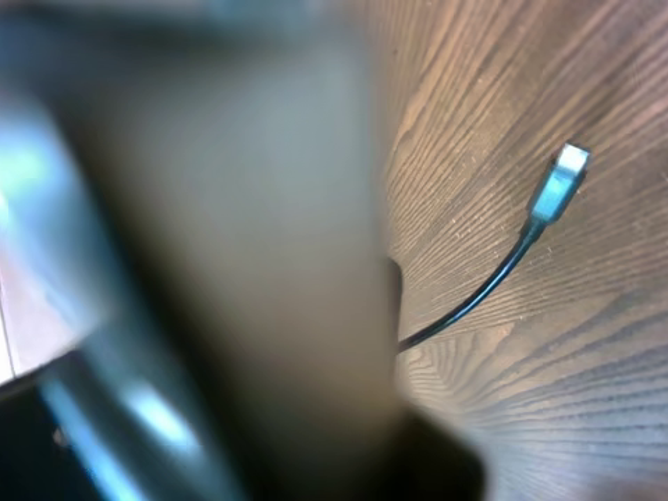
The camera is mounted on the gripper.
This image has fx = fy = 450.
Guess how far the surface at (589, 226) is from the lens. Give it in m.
About 0.189 m from the camera.

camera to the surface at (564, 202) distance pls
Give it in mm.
About 197 mm.

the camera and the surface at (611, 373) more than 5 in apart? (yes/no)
Yes.

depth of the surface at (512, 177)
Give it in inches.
I'd say 9.0 in.

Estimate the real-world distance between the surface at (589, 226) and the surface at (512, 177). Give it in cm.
About 5.1 cm, straight-line.

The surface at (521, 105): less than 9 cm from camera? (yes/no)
No.

